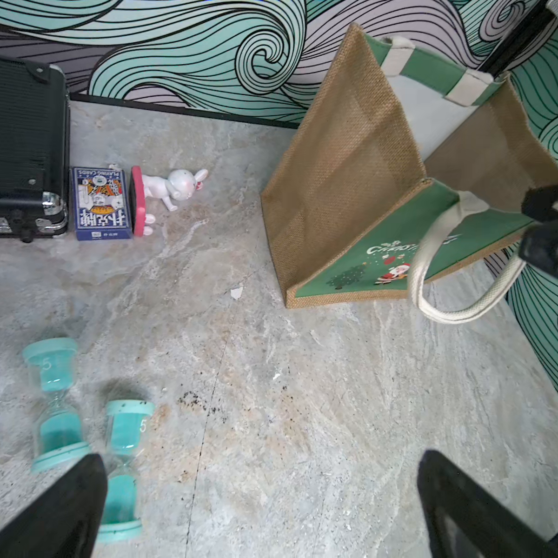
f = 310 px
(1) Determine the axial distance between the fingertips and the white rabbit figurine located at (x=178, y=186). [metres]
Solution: 0.356 metres
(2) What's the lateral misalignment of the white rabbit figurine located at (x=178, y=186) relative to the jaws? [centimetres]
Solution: Left 10.7 centimetres
